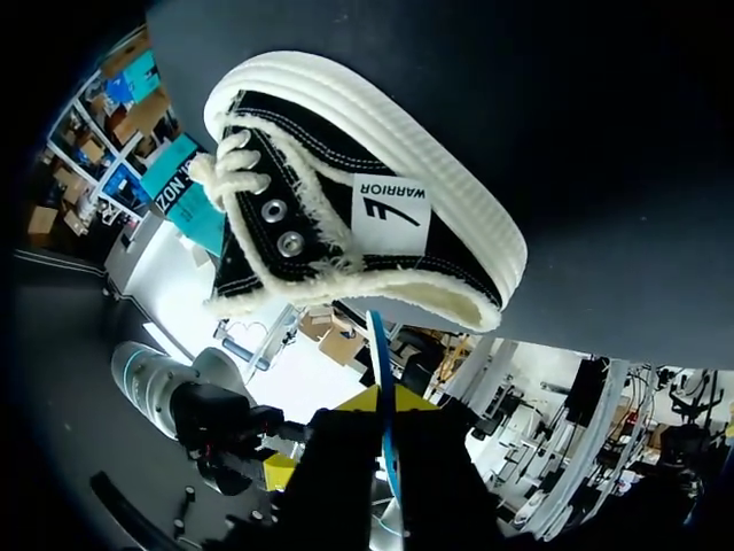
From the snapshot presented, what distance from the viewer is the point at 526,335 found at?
21.4 cm

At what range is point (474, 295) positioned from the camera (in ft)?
0.374

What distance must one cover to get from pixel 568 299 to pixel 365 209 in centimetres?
14.4

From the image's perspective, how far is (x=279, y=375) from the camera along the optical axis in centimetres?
295.2

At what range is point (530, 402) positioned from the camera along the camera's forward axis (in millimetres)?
3406

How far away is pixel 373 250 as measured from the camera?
0.321 feet

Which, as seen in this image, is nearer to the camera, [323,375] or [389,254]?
[389,254]

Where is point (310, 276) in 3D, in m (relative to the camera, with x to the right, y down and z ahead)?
(-0.027, -0.006, 0.087)

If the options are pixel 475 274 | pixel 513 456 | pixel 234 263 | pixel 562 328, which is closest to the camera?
pixel 234 263

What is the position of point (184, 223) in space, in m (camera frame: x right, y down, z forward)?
(-0.364, -0.127, 0.318)

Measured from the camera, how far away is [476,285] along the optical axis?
0.113 meters

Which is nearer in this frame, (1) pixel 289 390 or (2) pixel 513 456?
(1) pixel 289 390

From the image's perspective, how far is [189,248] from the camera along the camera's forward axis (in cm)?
245.5

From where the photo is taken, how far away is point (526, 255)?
12.7cm

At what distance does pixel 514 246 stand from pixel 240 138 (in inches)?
6.15

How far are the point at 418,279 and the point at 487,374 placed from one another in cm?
191.0

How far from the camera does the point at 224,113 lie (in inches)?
3.24

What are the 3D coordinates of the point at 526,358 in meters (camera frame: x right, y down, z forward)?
(1.562, 0.716, 2.199)

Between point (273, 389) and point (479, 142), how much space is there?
11.554 feet

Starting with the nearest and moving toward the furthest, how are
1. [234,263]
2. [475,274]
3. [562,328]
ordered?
1. [234,263]
2. [475,274]
3. [562,328]

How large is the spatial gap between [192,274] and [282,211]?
11.621 feet

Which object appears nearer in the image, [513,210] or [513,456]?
[513,210]
